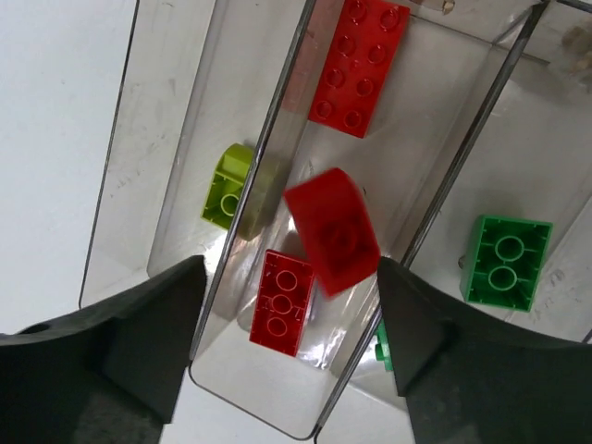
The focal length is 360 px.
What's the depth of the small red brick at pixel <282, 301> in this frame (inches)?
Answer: 8.6 in
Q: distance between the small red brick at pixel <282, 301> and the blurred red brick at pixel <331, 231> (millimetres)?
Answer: 66 mm
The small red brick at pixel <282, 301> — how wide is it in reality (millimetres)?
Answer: 32 mm
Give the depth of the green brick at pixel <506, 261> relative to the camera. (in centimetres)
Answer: 18.2 cm
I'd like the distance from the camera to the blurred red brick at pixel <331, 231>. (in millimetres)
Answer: 176 mm
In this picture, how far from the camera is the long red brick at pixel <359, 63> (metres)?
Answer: 0.179 m
